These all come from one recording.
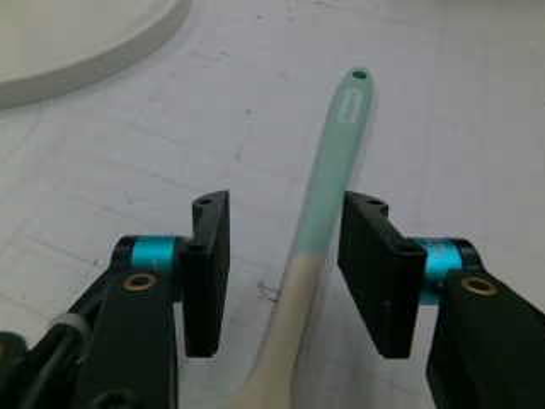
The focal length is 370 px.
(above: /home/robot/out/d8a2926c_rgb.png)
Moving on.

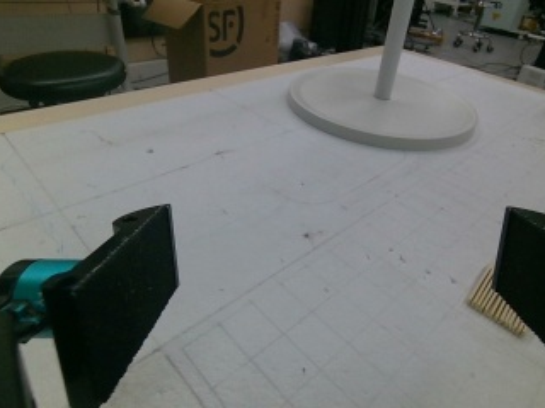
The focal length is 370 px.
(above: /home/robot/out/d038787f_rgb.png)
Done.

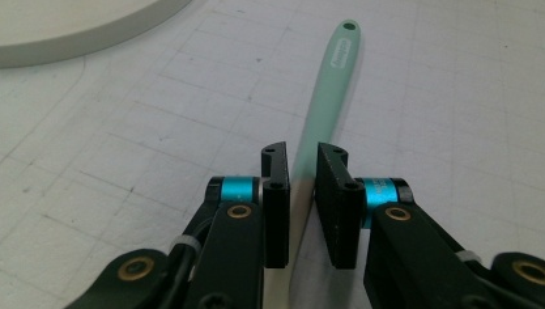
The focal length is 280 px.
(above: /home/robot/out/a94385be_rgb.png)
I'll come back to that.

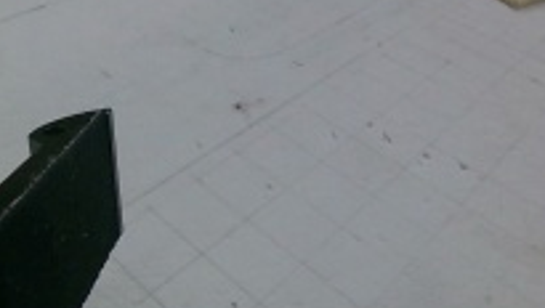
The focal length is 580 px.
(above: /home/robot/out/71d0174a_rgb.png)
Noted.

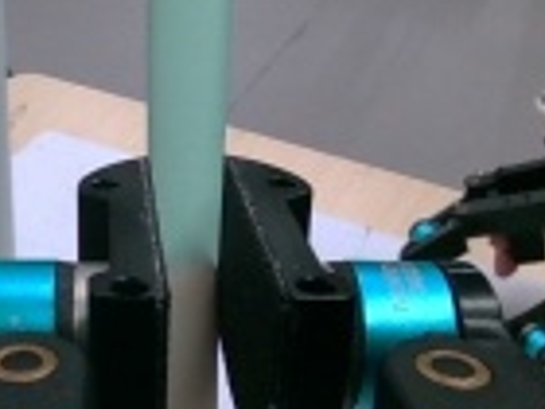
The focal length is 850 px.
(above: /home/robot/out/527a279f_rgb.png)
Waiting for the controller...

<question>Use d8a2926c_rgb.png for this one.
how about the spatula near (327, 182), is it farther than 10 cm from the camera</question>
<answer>yep</answer>
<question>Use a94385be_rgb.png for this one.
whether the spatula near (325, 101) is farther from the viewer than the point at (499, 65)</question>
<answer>nope</answer>
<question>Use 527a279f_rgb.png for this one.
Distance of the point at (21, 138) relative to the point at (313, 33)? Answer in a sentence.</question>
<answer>The Euclidean distance from the point at (313, 33) to the point at (21, 138) measures 175.3 cm.</answer>
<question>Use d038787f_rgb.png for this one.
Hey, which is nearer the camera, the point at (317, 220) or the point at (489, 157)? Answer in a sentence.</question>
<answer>Of the point at (317, 220) and the point at (489, 157), the camera is closer to the point at (317, 220).</answer>
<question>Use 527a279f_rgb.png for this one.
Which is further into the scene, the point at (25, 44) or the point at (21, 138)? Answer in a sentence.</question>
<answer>Comparing the point at (25, 44) with the point at (21, 138), the object at greater depth is the point at (25, 44).</answer>
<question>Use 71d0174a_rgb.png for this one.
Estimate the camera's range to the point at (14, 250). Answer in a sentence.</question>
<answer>The camera sees the point at (14, 250) at a depth of 7.1 cm.</answer>
